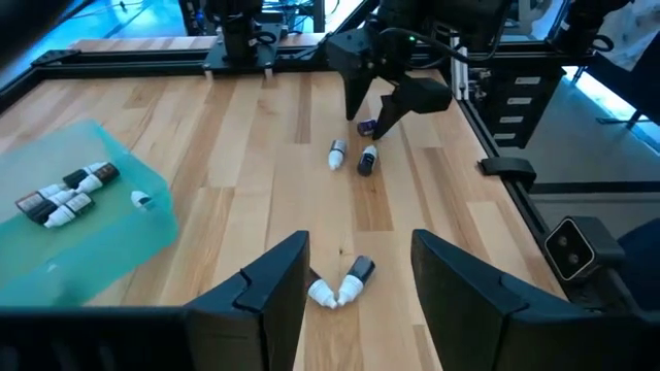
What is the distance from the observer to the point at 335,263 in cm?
32.2

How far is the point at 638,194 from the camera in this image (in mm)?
1693

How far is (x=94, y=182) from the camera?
0.385 meters

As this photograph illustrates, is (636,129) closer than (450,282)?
No

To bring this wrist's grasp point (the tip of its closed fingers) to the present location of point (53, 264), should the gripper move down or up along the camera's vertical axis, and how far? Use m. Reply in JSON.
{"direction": "down", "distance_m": 0.038}

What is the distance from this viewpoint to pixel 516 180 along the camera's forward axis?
1.319 ft

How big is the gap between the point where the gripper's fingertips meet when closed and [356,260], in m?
0.202

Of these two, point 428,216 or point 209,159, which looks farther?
point 209,159

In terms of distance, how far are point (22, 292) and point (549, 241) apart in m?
0.440

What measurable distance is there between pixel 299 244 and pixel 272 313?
28 millimetres

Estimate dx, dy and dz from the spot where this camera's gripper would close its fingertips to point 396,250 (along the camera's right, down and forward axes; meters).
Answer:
(0.054, 0.042, 0.222)

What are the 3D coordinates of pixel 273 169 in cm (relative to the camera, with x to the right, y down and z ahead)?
(-7.3, -2.5, 42.2)

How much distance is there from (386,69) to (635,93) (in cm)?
281.5

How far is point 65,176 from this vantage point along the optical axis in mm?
384

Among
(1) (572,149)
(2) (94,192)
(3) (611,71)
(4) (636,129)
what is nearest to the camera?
(2) (94,192)

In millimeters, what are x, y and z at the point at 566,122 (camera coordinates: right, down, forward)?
(1548, -442, 2183)

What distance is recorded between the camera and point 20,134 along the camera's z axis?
1.575 ft

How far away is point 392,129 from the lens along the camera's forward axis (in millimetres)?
483

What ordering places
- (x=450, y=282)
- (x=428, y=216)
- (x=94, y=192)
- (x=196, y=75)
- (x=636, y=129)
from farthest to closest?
(x=636, y=129) > (x=196, y=75) > (x=94, y=192) > (x=428, y=216) > (x=450, y=282)

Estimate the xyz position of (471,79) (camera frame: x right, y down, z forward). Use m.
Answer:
(0.270, -0.211, 0.641)

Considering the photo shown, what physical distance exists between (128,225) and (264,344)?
0.278 metres

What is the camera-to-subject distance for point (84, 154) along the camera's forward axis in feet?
1.303

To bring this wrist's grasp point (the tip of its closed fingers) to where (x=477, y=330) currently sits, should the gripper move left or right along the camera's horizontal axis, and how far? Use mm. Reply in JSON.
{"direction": "right", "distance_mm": 19}

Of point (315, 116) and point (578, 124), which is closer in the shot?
point (315, 116)

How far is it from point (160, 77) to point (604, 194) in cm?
204.2

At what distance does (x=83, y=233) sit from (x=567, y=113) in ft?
8.961

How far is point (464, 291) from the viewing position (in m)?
0.070
